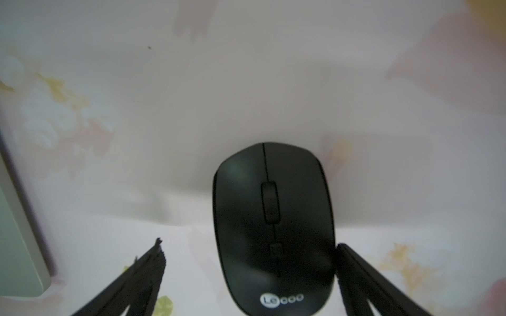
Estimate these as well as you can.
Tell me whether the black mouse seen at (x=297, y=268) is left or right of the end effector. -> Right.
